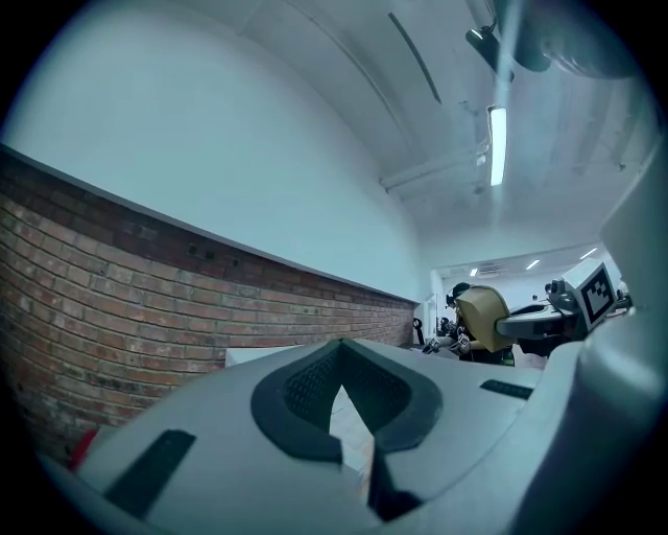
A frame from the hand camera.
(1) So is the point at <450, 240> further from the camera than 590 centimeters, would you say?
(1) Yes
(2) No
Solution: 2
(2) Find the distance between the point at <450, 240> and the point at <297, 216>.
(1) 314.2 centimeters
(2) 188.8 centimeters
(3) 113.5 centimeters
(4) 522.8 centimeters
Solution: 1
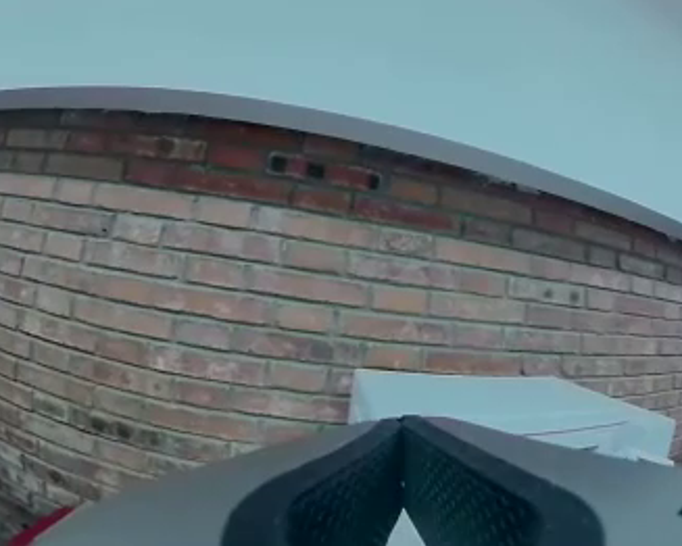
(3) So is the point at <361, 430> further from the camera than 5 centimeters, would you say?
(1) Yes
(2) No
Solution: 1
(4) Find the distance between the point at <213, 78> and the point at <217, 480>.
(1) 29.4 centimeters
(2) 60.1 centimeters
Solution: 2
